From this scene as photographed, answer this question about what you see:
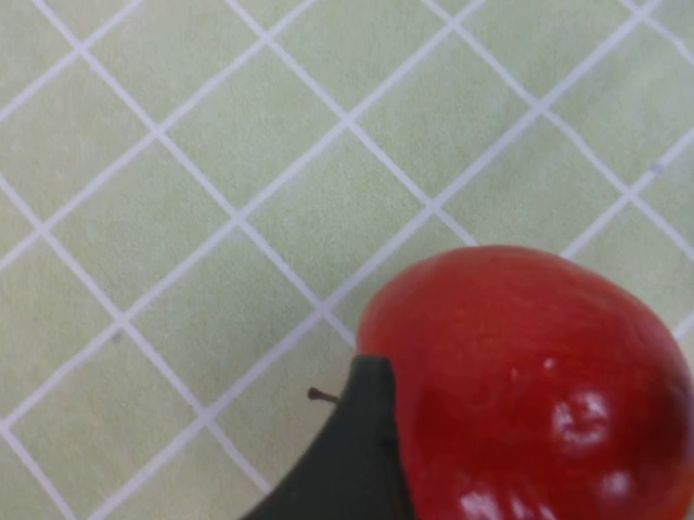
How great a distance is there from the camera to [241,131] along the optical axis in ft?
0.735

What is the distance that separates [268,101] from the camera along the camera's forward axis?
0.740ft

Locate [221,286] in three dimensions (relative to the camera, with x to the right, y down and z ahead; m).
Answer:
(-0.040, 0.006, 0.214)

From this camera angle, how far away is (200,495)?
20.1 centimetres

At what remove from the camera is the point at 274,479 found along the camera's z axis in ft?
0.665

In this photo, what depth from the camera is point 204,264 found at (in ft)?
0.709

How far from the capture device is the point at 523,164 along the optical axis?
0.216m

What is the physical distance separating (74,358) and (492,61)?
16.9cm

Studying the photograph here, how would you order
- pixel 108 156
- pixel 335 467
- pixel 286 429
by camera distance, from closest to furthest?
pixel 335 467 → pixel 286 429 → pixel 108 156

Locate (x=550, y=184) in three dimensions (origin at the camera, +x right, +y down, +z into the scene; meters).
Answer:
(0.067, -0.027, 0.214)

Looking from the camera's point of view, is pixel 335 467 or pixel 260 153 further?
pixel 260 153

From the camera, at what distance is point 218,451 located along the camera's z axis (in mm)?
203

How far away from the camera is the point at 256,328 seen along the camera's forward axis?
0.210m

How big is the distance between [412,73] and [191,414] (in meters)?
0.135

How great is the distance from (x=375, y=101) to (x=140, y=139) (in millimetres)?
82

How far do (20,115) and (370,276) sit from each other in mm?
134

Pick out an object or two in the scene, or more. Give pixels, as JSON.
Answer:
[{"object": "apple", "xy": [531, 379]}]

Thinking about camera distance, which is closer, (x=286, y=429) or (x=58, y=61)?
(x=286, y=429)
